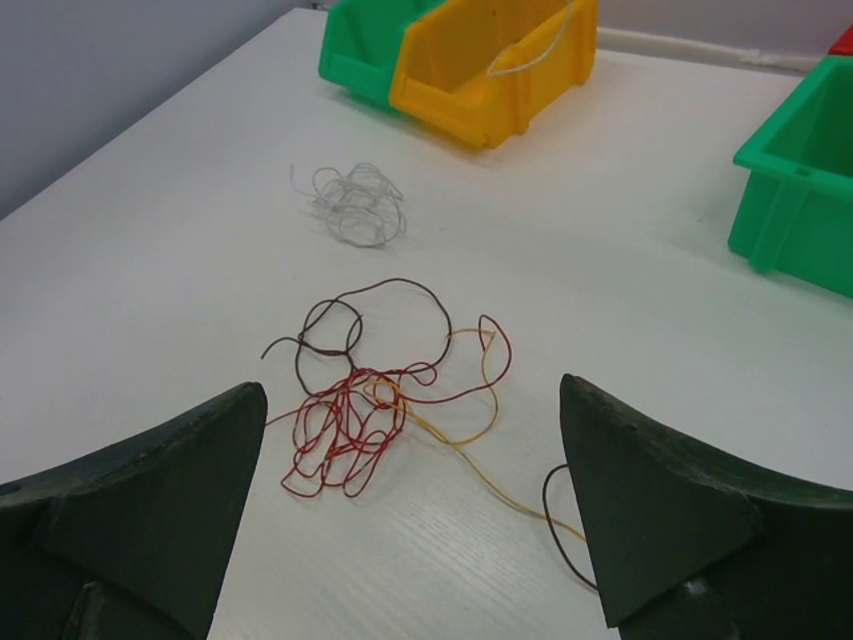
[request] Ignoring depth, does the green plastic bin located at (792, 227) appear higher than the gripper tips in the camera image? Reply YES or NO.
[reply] YES.
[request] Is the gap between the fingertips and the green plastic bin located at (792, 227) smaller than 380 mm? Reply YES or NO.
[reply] YES.
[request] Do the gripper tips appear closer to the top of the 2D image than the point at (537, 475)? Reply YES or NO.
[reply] YES.
